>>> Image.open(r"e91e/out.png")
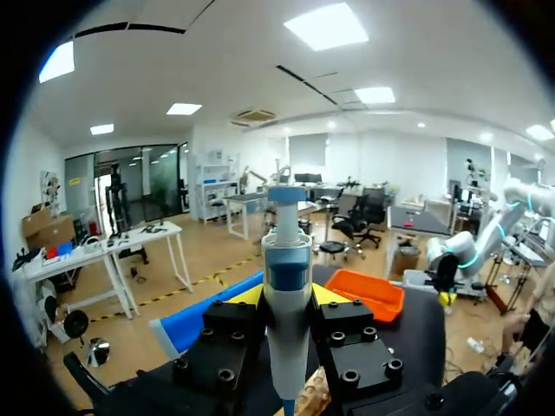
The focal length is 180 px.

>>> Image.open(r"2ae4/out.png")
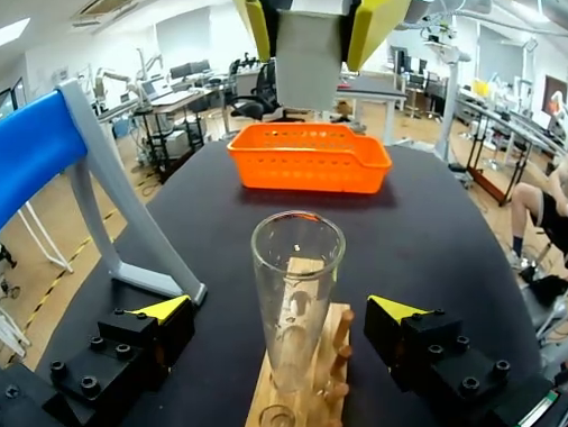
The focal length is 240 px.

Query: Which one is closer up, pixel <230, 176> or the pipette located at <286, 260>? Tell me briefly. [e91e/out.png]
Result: the pipette located at <286, 260>
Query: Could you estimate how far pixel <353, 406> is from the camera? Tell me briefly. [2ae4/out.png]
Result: Roughly 0.16 m from the viewpoint.
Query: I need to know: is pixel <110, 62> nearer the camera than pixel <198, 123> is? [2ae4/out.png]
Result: No
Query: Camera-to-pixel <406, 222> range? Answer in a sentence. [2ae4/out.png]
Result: That's 0.36 m.
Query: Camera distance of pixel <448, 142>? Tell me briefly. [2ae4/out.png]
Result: Depth: 1.89 m.
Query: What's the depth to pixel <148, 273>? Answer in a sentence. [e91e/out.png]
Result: It's roughly 1.96 m from the lens.
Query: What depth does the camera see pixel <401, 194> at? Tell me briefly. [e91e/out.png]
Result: About 4.31 m from the camera.
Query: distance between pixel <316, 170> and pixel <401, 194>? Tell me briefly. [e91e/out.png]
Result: approx 2.80 m
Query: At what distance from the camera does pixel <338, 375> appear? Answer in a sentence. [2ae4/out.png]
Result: The camera is 0.18 m from pixel <338, 375>.
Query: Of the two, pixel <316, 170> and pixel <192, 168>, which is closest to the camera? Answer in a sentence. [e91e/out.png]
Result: It looks like pixel <192, 168> is nearer.
